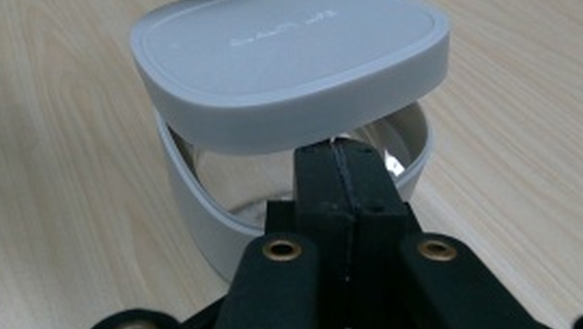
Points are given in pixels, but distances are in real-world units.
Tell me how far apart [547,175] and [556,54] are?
11.3cm

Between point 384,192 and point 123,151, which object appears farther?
point 123,151

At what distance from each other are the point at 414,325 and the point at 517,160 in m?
0.225

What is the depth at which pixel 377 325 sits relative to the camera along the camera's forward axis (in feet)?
0.262

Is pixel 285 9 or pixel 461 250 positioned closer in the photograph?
pixel 461 250

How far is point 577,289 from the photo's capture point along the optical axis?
0.720ft

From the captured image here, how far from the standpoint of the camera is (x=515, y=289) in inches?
8.58

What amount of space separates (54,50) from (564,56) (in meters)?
0.345

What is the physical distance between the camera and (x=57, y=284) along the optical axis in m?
0.208

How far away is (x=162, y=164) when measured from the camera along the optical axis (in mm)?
249

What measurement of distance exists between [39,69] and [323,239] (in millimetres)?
274

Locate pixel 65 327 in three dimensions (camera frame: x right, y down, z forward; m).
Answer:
(-0.095, 0.068, 0.198)

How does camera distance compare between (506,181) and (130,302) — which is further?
(506,181)

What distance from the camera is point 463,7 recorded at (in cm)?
35.1

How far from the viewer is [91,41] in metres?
0.305

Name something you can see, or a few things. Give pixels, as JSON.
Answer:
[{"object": "clear container", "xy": [244, 181]}]

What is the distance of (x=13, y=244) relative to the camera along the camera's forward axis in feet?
0.718

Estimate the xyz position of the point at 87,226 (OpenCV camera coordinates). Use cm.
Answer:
(-9.8, 3.0, 22.6)
